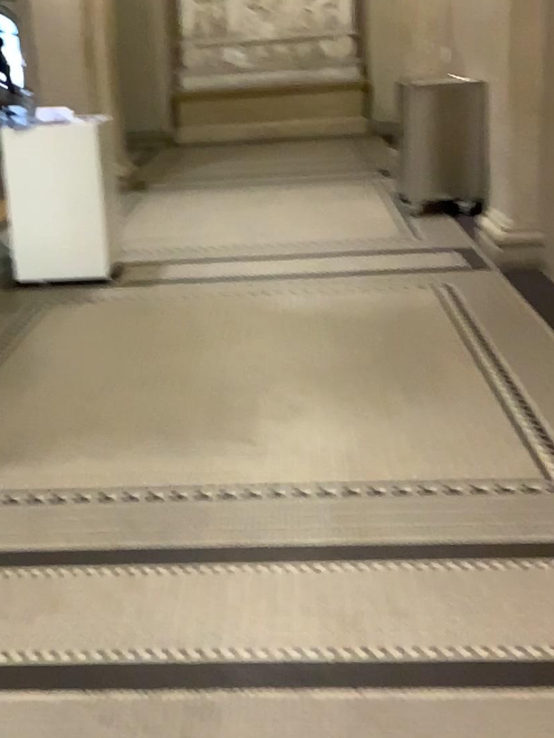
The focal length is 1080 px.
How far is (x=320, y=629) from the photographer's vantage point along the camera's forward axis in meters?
2.76

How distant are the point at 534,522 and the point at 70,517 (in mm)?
1417

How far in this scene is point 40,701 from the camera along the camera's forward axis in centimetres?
249

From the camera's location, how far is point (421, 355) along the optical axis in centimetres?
484

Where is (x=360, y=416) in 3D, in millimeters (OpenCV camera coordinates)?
(320, 178, 4207)

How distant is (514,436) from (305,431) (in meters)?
0.75

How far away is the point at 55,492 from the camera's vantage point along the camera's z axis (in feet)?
12.0

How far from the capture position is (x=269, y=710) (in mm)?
2403

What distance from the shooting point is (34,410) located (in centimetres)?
440

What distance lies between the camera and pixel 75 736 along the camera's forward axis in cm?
239

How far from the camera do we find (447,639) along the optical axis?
2695mm

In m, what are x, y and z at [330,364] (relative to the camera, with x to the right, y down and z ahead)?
(0.23, -0.02, 4.75)

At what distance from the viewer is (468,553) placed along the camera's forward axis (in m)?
3.13

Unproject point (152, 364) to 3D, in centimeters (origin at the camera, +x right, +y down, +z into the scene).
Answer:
(-56, -2, 484)
